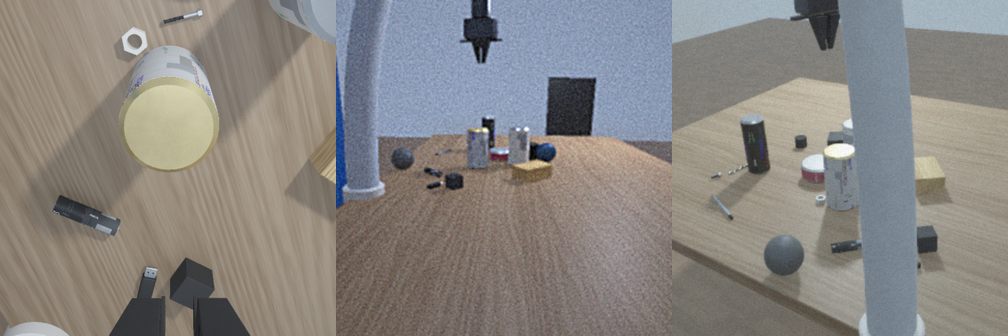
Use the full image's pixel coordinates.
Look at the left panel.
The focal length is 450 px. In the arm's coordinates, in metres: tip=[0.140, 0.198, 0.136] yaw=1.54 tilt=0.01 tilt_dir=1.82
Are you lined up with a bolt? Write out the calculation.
Bolt: pixel (185, 16)
Where the gripper would land: (174, 94)
Offset right in the picture ≈ 0.010 m
Offset up in the picture ≈ 0.033 m
Picture right, in the arm's axes = (cos(yaw), sin(yaw)) = (cos(1.54), sin(1.54)) = (0.031, 1.000)
Picture up, in the arm's axes = (-sin(yaw), cos(yaw)) = (-1.000, 0.031)
Move = offset right × picture right + offset up × picture up = 0.010 × (0.031, 1.000) + 0.033 × (-1.000, 0.031) = (-0.033, 0.011) m
Goal = tip + move = (0.140, 0.198) + (-0.033, 0.011) = (0.107, 0.209) m
Length of the move = √((-0.033)² + 0.011²) = 0.035 m
Lined up (within 0.02 m)? 0.035 ≥ 0.02, so no
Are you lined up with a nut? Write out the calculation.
Nut: pixel (131, 48)
Where the gripper would land: (174, 94)
Offset right in the picture ≈ -0.035 m
Offset up in the picture ≈ 0.008 m
Picture right, in the arm's axes = (cos(yaw), sin(yaw)) = (cos(1.54), sin(1.54)) = (0.031, 1.000)
Picture up, in the arm's axes = (-sin(yaw), cos(yaw)) = (-1.000, 0.031)
Move = offset right × picture right + offset up × picture up = -0.035 × (0.031, 1.000) + 0.008 × (-1.000, 0.031) = (-0.009, -0.035) m
Goal = tip + move = (0.140, 0.198) + (-0.009, -0.035) = (0.131, 0.163) m
Length of the move = √((-0.009)² + (-0.035)²) = 0.036 m
Lined up (within 0.02 m)? 0.036 ≥ 0.02, so no
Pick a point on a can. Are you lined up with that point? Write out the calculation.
Can: pixel (169, 111)
Where the gripper would land: (174, 94)
Offset right in the picture ≈ -0.004 m
Offset up in the picture ≈ -0.011 m
Picture right, in the arm's axes = (cos(yaw), sin(yaw)) = (cos(1.54), sin(1.54)) = (0.031, 1.000)
Picture up, in the arm's axes = (-sin(yaw), cos(yaw)) = (-1.000, 0.031)
Move = offset right × picture right + offset up × picture up = -0.004 × (0.031, 1.000) + (-0.011) × (-1.000, 0.031) = (0.011, -0.004) m
Goal = tip + move = (0.140, 0.198) + (0.011, -0.004) = (0.151, 0.194) m
Length of the move = √(0.011² + (-0.004)²) = 0.012 m
Lined up (within 0.02 m)? 0.012 < 0.02, so yes
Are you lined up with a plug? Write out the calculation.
Plug: pixel (147, 283)
Where the gripper would land: (174, 94)
Offset right in the picture ≈ -0.029 m
Offset up in the picture ≈ -0.238 m
Picture right, in the arm's axes = (cos(yaw), sin(yaw)) = (cos(1.54), sin(1.54)) = (0.031, 1.000)
Picture up, in the arm's axes = (-sin(yaw), cos(yaw)) = (-1.000, 0.031)
Move = offset right × picture right + offset up × picture up = -0.029 × (0.031, 1.000) + (-0.238) × (-1.000, 0.031) = (0.237, -0.036) m
Goal = tip + move = (0.140, 0.198) + (0.237, -0.036) = (0.377, 0.162) m
Length of the move = √(0.237² + (-0.036)²) = 0.240 m
Lined up (within 0.02 m)? 0.240 ≥ 0.02, so no
